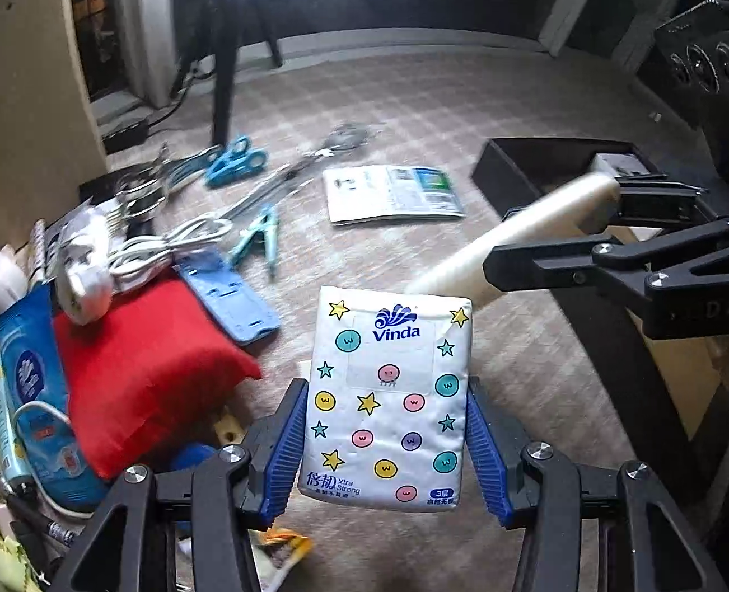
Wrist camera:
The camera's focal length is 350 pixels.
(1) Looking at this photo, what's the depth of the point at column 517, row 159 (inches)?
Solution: Around 11.1 inches.
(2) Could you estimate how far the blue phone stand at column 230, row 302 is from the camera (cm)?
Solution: Around 18.7 centimeters.
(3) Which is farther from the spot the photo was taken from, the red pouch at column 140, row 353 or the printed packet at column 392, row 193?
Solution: The printed packet.
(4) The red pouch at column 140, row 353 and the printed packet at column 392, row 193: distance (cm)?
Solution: Around 20.5 centimeters.
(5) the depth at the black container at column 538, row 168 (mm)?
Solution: Around 304 millimeters.
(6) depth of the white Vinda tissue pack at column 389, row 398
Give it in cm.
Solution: Around 10.2 centimeters.
